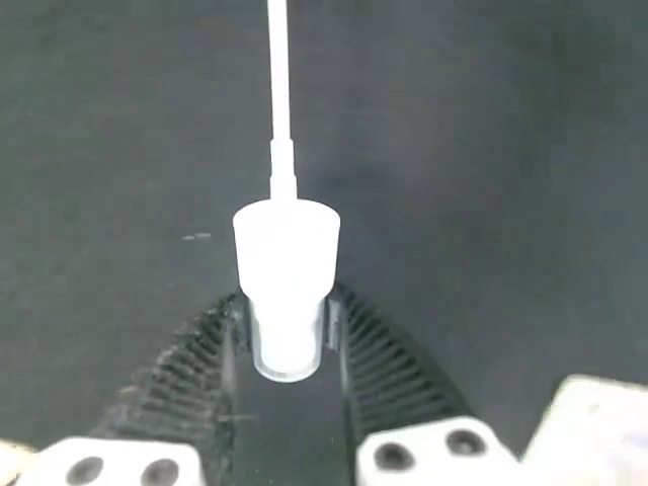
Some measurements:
Camera distance of the surface at 84,393? Reply in plain English.
Answer: The photo places the surface at 84,393 at a depth of 5.8 inches.
Are the camera and the surface at 178,232 separated by more than 3 inches? (yes/no)
Answer: yes
Tell me the distance between the camera and the surface at 428,207. Reply in plain English.
Answer: The depth of the surface at 428,207 is 6.0 inches.
How far away does the surface at 176,123 sit from the point where this was shot? Reply in plain English.
Answer: Measured from the camera, the surface at 176,123 is 5.1 inches away.
How far do you reckon the surface at 84,393 is from the surface at 147,57? Reply in plain English.
Answer: Between the surface at 84,393 and the surface at 147,57, the distance is 4.2 inches.
Report the depth value at the surface at 371,226. Reply in plain English.
Answer: The surface at 371,226 sits 5.9 inches from the camera.
I'd like the distance from the camera to the surface at 147,57. Reply in plain English.
Answer: The surface at 147,57 sits 4.8 inches from the camera.
I'd like the distance from the camera to the surface at 94,42. Reply in plain English.
Answer: The surface at 94,42 sits 4.7 inches from the camera.
